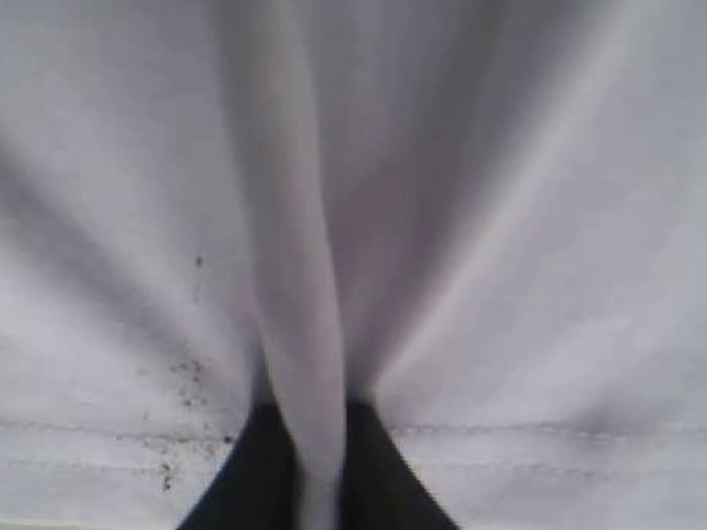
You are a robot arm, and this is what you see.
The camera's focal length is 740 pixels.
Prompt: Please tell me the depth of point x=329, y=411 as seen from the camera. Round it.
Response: About 11cm.

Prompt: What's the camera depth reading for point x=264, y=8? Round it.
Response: About 9cm.

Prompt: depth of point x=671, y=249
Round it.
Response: About 11cm.

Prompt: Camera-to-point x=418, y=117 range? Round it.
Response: About 10cm.

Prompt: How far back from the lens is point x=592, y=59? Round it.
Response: About 10cm.

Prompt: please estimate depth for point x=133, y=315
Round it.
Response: About 11cm.

